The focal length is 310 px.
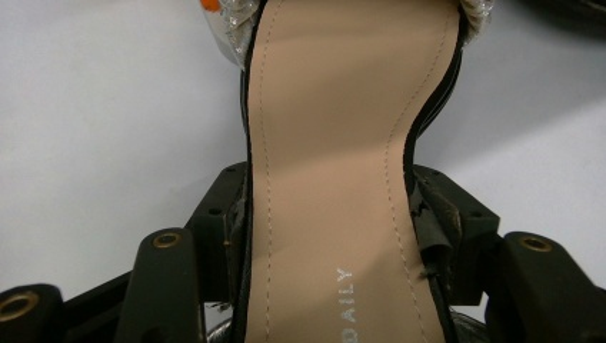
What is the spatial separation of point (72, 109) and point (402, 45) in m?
0.143

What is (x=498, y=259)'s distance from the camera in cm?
6.8

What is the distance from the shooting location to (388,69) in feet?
0.313

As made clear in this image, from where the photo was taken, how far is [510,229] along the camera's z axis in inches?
4.88

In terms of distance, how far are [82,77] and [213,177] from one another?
8.3cm

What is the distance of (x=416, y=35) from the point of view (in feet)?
0.326

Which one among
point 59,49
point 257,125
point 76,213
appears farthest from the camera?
point 59,49

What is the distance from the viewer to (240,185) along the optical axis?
0.085 m

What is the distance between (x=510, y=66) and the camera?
0.145 metres

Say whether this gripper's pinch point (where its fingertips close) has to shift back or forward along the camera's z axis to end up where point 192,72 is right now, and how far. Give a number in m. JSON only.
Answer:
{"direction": "forward", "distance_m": 0.032}

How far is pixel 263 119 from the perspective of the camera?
90 millimetres

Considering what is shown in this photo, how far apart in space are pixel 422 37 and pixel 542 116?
0.267ft

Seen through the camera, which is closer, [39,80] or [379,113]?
[379,113]

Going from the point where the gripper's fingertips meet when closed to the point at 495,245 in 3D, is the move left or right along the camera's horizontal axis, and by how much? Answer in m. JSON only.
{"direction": "right", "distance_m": 0.034}

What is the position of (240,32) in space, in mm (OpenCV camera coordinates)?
(-20, -45, 99)

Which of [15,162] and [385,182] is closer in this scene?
[385,182]

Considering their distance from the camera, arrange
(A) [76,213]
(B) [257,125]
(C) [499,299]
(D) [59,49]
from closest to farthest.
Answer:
1. (C) [499,299]
2. (B) [257,125]
3. (A) [76,213]
4. (D) [59,49]

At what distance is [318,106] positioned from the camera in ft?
0.300

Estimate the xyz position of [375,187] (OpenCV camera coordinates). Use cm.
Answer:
(1.9, 0.4, 8.3)

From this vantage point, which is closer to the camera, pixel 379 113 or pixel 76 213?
pixel 379 113

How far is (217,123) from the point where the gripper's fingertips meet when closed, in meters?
0.060

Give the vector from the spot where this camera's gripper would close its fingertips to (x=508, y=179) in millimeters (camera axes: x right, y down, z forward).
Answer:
(77, -4, 16)

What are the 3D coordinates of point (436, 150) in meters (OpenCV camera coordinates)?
(0.058, -0.009, 0.133)

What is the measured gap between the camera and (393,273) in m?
0.073

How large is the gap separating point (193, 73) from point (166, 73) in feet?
0.042

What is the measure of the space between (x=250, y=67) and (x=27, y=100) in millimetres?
118

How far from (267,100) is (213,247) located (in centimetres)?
4.5
